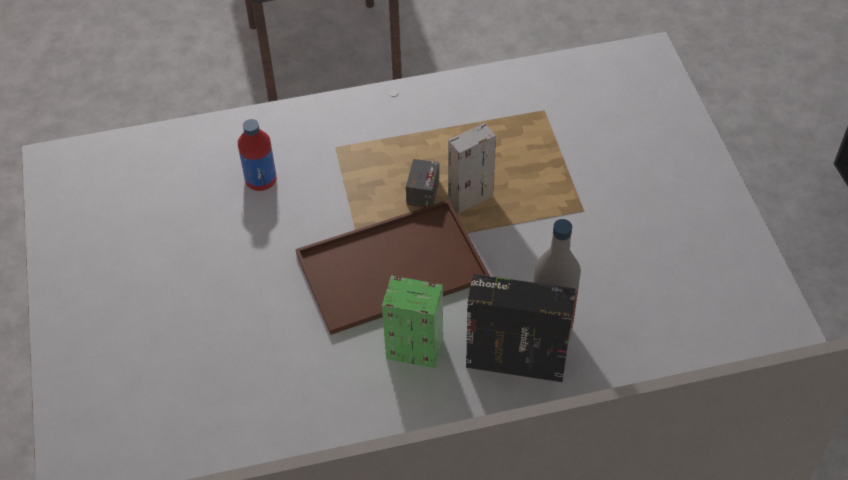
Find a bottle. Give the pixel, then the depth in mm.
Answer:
[256, 157], 2290 mm

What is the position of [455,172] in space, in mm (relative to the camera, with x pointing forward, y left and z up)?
(2243, -58, 124)

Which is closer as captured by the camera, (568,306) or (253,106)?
(568,306)

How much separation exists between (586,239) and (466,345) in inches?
14.53

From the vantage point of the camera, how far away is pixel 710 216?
231.0cm

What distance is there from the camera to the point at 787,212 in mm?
3388

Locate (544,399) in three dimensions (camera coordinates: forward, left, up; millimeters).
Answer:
(2073, -205, -271)

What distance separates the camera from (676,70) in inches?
100.36

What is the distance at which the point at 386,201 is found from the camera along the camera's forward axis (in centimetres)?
234.3

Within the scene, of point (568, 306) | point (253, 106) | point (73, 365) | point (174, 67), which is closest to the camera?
point (568, 306)

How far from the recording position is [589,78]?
8.329ft

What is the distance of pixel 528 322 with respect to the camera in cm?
196.8

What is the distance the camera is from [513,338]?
201.3 cm

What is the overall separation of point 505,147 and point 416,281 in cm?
50.2

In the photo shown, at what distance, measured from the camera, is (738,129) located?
3581mm

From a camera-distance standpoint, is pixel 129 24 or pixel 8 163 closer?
pixel 8 163

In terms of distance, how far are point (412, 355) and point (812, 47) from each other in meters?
2.233

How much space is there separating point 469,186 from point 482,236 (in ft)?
0.320
